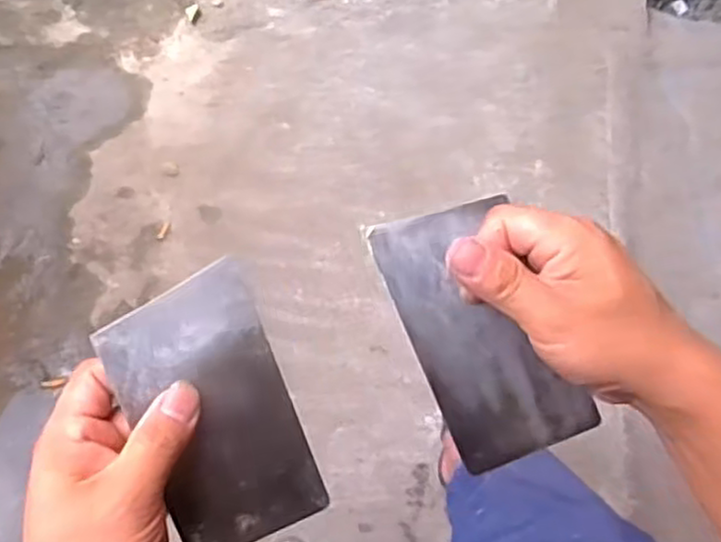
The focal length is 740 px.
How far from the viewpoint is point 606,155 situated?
60.00 inches

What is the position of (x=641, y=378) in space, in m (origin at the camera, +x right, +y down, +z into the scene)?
(0.123, 0.047, 0.334)

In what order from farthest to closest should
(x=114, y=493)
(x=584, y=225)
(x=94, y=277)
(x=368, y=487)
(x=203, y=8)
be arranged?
(x=203, y=8)
(x=94, y=277)
(x=368, y=487)
(x=584, y=225)
(x=114, y=493)

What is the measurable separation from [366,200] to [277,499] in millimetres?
1205

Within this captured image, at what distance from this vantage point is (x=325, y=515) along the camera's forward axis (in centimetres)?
135.8

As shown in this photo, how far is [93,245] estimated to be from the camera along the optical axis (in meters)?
1.558

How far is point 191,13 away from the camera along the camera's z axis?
1711 mm

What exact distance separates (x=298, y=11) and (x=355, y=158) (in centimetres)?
40.2

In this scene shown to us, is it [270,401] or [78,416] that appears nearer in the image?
[78,416]

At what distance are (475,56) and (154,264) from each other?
32.55 inches

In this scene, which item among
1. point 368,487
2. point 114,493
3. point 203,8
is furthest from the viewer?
point 203,8

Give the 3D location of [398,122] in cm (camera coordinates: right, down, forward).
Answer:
(7.8, -31.1, 155.7)

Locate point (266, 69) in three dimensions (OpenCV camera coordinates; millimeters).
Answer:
(-210, -447, 1636)

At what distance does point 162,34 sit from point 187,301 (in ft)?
5.003

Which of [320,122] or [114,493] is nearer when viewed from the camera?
[114,493]

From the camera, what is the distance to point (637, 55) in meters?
1.640

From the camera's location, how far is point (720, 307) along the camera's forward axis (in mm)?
1451

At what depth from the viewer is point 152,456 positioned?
0.314m

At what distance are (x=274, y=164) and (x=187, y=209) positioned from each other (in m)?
0.218

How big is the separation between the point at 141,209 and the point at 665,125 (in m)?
1.140

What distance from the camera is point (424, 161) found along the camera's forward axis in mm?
1514

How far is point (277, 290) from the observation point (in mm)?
1451

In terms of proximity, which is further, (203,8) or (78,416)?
(203,8)
